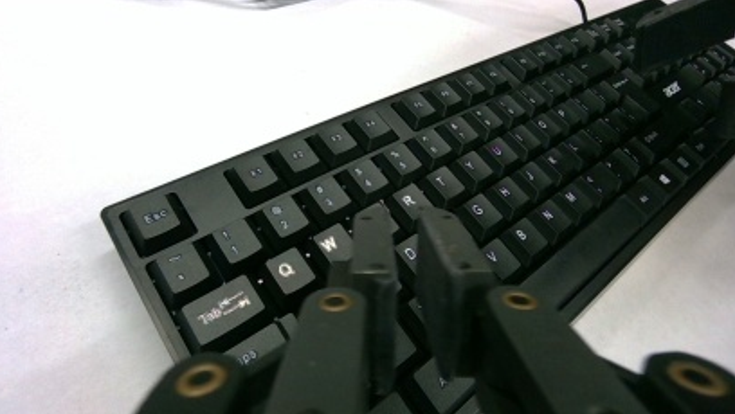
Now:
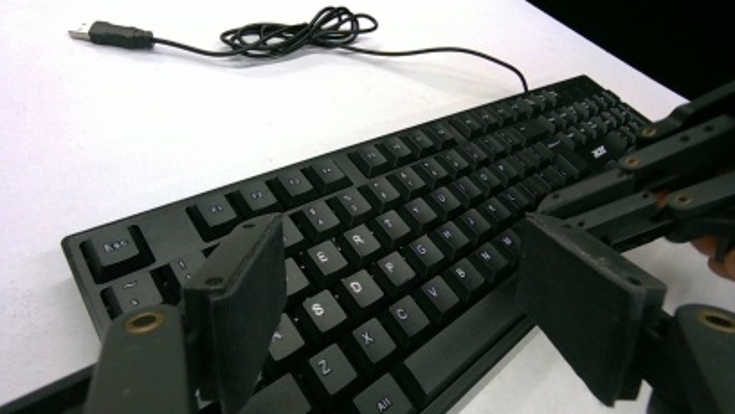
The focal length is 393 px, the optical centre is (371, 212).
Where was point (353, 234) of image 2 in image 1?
[404, 195]
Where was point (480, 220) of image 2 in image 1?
[540, 174]
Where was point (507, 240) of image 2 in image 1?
[570, 196]
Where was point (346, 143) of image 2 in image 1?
[388, 91]
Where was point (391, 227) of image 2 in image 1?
[444, 186]
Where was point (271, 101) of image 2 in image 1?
[302, 46]
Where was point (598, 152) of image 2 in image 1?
[671, 90]
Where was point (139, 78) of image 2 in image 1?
[161, 27]
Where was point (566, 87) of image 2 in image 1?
[633, 13]
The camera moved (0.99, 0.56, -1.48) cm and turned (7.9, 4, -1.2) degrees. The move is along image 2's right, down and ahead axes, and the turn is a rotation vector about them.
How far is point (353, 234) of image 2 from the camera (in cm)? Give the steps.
In image 1: (404, 195)
Lens distortion: small
Corrected for the turn = (404, 195) rotated by (-7.9, -4, 1.2) degrees = (376, 250)
Disparity in x = 376 − 353 = 23 px
Pixels from centre = 376 − 371 = 5 px
Depth = (focal length × move right − pixels from centre × move ahead) / disparity = (393 × 0.99 − 5 × (-1.48)) / 23 = (389.07 − (-7.4)) / 23 = 396.47 / 23 = 17.2 cm
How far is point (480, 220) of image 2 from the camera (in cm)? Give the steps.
In image 1: (540, 174)
Lens distortion: small
Corrected for the turn = (540, 174) rotated by (-7.9, -4, 1.2) degrees = (508, 232)
Disparity in x = 508 − 480 = 28 px
Pixels from centre = 508 − 371 = 137 px
Depth = (focal length × move right − pixels from centre × move ahead) / disparity = (393 × 0.99 − 137 × (-1.48)) / 28 = (389.07 − (-202.76)) / 28 = 591.83 / 28 = 21.1 cm
